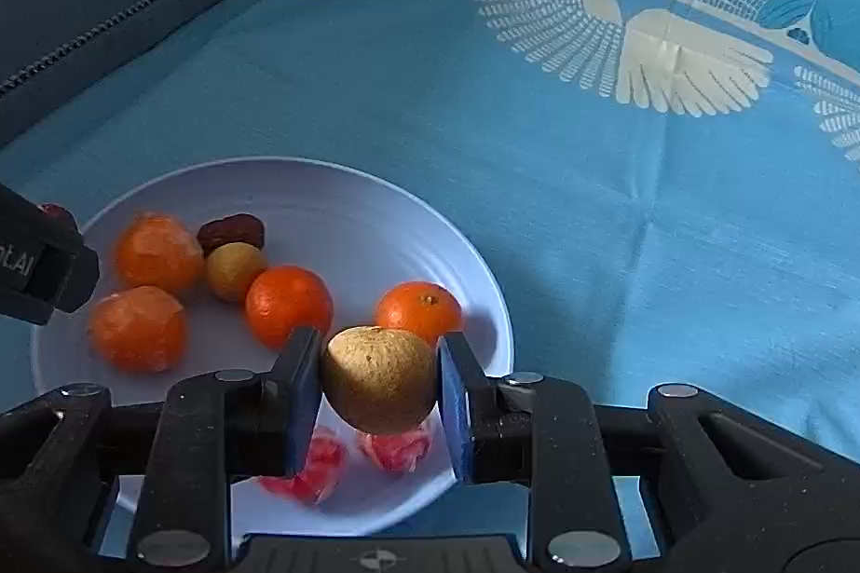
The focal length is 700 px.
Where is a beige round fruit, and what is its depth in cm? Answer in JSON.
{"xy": [378, 375], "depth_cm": 12.8}
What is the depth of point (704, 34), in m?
0.529
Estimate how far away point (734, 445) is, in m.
0.077
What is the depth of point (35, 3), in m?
0.354
